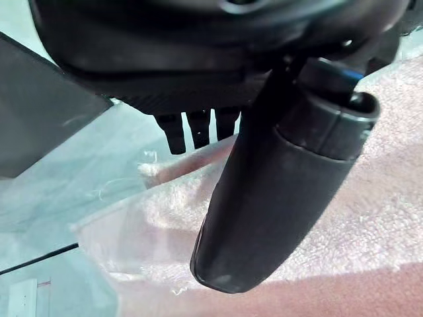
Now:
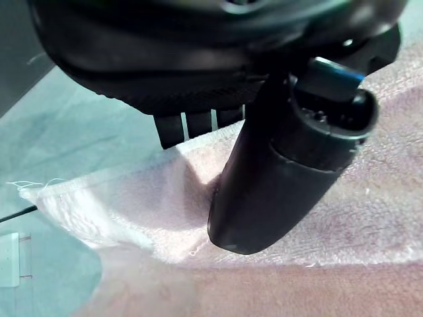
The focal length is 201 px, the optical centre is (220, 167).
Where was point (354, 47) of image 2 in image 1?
on the gripper
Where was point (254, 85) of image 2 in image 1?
on the gripper
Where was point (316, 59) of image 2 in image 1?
on the gripper
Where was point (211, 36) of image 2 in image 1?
on the gripper
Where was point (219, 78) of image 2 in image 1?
on the gripper
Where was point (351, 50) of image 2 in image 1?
on the gripper
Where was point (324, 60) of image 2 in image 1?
on the gripper
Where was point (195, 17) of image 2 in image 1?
on the gripper
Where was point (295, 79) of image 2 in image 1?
on the gripper
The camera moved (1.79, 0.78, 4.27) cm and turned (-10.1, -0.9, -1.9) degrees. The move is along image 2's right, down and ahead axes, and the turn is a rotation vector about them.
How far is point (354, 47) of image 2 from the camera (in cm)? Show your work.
In image 1: it moves with the camera, so can't triangulate
Estimated depth ≈ 4.7 cm
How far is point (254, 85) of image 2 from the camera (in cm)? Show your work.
In image 1: it moves with the camera, so can't triangulate
Estimated depth ≈ 6.3 cm
